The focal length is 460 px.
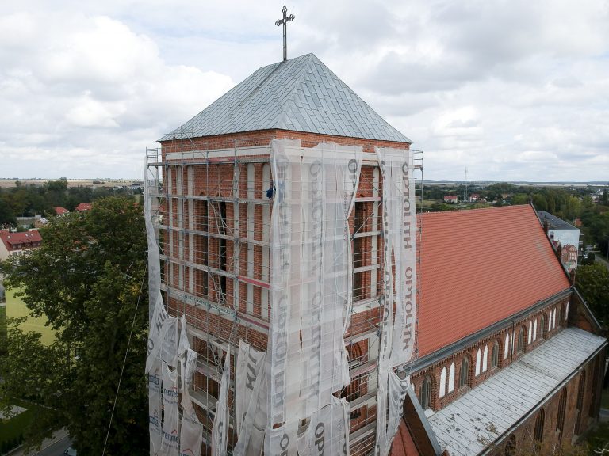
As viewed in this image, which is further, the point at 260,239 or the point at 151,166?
the point at 151,166

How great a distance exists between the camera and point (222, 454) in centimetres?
1206

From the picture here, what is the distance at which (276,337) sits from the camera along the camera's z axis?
10398mm

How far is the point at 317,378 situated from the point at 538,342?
61.6 ft

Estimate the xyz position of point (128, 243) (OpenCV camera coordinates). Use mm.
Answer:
(-8372, 734, 21672)

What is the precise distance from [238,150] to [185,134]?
3.03 metres

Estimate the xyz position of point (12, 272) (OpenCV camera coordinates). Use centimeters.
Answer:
(-1260, 193, 1969)

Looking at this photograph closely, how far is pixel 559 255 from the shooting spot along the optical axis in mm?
28906

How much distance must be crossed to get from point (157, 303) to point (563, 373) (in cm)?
1990

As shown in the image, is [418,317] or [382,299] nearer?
[382,299]

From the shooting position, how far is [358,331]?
12648 millimetres

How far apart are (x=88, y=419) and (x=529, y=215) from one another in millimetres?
26185

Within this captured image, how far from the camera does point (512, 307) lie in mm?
21672

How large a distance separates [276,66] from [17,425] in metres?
27.2

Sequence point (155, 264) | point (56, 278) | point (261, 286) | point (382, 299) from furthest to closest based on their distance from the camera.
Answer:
1. point (56, 278)
2. point (155, 264)
3. point (382, 299)
4. point (261, 286)

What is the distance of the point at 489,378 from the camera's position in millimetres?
20672

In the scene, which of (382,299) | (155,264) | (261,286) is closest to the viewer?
(261,286)

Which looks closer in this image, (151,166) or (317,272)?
(317,272)

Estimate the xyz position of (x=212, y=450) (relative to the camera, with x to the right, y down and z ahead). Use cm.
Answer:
(-255, 617, 1262)

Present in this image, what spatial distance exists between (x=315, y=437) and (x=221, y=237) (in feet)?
18.6

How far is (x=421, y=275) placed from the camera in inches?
695

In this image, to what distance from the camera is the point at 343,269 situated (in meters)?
11.7

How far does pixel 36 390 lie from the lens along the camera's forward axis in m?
18.4
